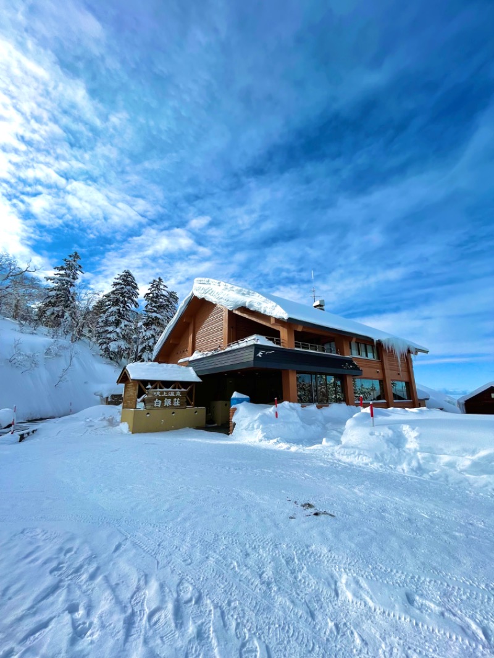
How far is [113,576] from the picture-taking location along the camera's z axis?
236cm

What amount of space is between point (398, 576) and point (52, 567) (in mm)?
2866

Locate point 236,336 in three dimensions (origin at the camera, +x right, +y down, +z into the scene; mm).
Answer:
(-589, 421, 15938)

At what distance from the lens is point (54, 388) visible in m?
22.8

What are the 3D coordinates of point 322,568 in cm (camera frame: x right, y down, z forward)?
(64, 203, 248)

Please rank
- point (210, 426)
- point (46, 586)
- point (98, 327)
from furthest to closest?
1. point (98, 327)
2. point (210, 426)
3. point (46, 586)

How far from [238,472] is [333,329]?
10025 mm

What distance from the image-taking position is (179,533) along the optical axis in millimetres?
3072

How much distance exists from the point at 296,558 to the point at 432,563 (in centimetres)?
120

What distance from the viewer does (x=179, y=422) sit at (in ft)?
45.3

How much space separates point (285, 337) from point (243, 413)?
12.6ft

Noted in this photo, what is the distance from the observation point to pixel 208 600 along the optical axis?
2.12 m

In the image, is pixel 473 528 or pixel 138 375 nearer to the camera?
pixel 473 528

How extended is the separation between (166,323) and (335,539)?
3000 centimetres

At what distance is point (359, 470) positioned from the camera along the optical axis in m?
5.57

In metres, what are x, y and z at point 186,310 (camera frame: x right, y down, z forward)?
(-3.94, -1.22, 18.91)

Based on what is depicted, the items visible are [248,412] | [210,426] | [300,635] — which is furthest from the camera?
[210,426]

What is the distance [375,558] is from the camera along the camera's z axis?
2637 millimetres

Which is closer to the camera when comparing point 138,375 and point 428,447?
point 428,447

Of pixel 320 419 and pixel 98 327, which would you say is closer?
pixel 320 419

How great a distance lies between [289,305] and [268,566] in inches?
503

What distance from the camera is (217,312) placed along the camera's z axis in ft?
55.9

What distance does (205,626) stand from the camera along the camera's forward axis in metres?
1.87
